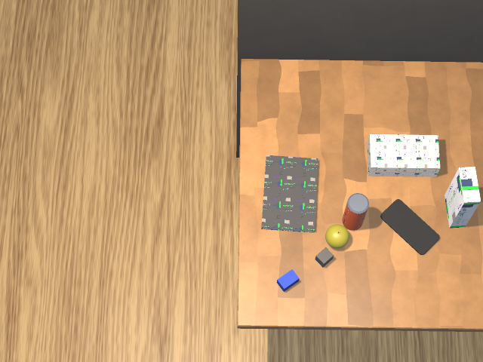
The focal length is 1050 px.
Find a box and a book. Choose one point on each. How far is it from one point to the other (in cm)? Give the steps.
Box: pixel (403, 155), depth ~ 266.2 cm
Book: pixel (290, 194), depth ~ 266.4 cm
Gap in the image plane ~ 30.4 cm
Depth gap = 266.4 - 266.2 = 0.2 cm
Straight-line distance = sqrt(gap in the image plane**2 + depth gap**2) = sqrt(30.4**2 + 0.2**2) = 30.4 cm
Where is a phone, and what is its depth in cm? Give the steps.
Position in the image: (410, 227)
Edges: (389, 207), (431, 246)
Span in the image = sqrt((431 - 389)**2 + (246 - 207)**2) = 57 px
Physical span ~ 14.4 cm
Depth = focal length * physical span / span in the image = 1050 * 14.4 / 57 = 265.3 cm
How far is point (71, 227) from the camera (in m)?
3.367
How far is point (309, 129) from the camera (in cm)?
275.3
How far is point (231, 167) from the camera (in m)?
3.449
